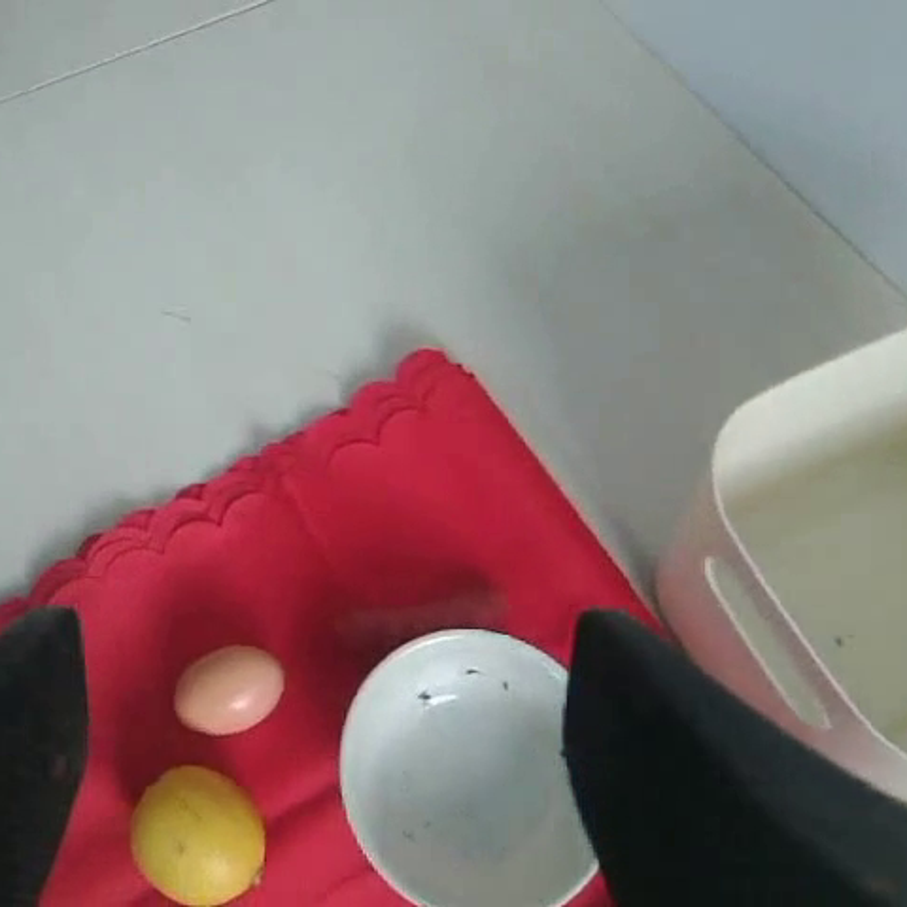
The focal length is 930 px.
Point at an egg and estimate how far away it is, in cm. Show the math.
Location: (229, 690)
Edge pixels: (176, 691), (282, 691)
Apparent size = 282 - 176 = 106 px
Physical size ≈ 5.5 cm
Distance = focal length · physical size / apparent size = 930 · 5.5 / 106 = 48.3 cm
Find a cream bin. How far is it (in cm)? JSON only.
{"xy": [838, 548], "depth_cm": 53.5}
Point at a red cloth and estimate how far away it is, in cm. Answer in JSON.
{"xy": [346, 492], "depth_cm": 56.0}
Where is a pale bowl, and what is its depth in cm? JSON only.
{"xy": [463, 766], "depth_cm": 48.0}
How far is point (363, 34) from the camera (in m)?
0.76
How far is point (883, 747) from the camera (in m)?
0.36
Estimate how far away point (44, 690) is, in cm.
10.3
